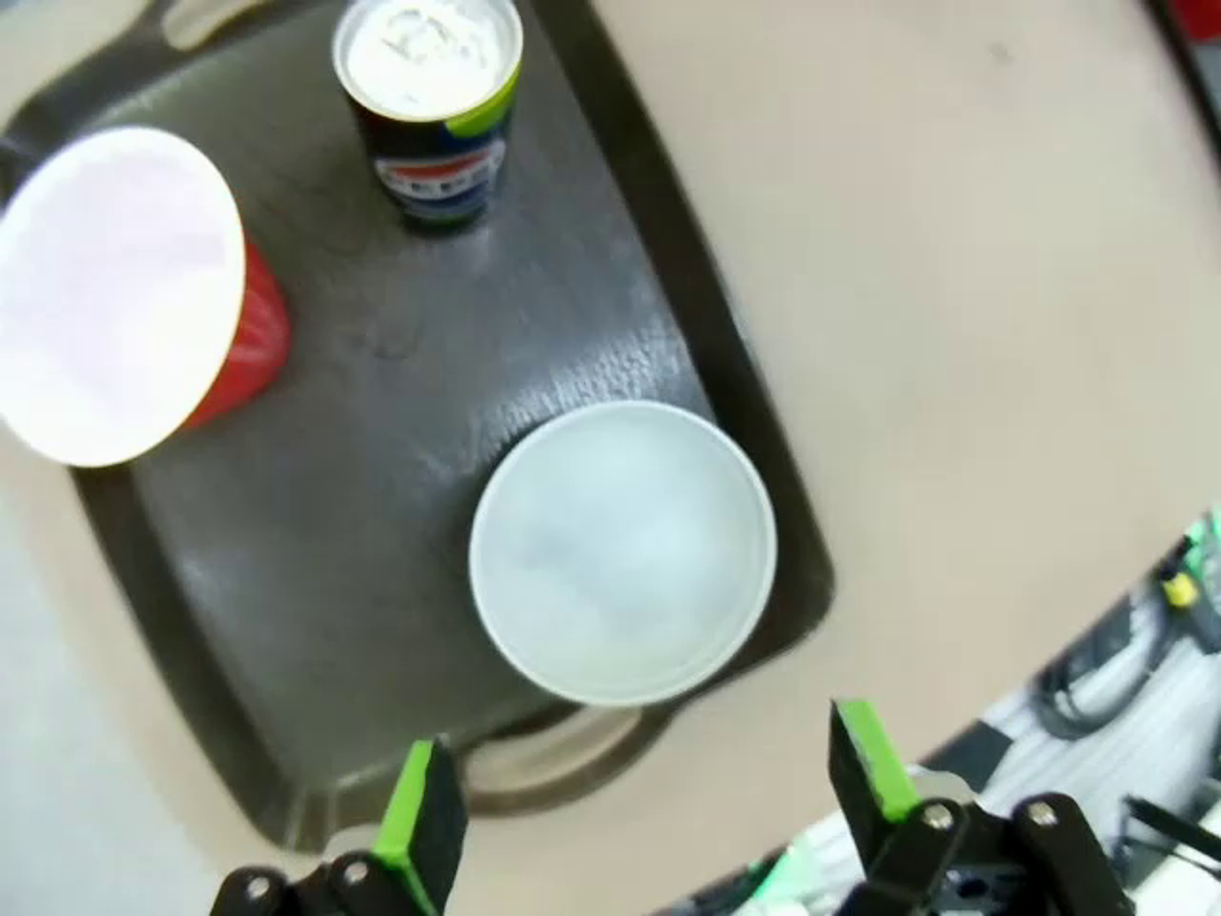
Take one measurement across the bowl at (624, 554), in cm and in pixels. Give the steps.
Physical size ≈ 12.2 cm
Opposite edges: (621, 401), (621, 707)
Apparent size = 707 - 401 = 306 px
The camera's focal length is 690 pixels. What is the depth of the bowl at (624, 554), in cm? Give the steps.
Distance = focal length * physical size / apparent size = 690 * 12.2 / 306 = 27.5 cm
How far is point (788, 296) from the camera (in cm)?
31.7
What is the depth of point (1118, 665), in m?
0.60
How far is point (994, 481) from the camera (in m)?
0.35
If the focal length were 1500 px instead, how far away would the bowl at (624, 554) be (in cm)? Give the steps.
Distance = focal length * physical size / apparent size = 1500 * 12.2 / 306 = 59.8 cm
